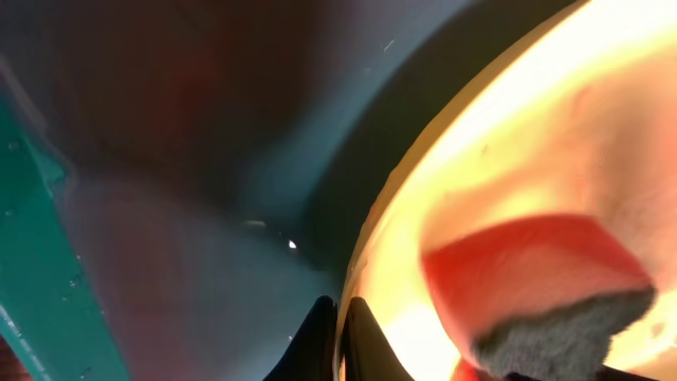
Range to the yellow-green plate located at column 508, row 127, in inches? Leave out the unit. 3.9
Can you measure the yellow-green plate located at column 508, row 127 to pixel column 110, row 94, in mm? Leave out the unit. 102
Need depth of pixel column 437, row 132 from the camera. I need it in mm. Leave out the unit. 96
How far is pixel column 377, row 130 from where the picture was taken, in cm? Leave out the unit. 9.0
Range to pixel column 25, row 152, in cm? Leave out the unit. 7.8
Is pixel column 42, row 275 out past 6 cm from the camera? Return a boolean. true
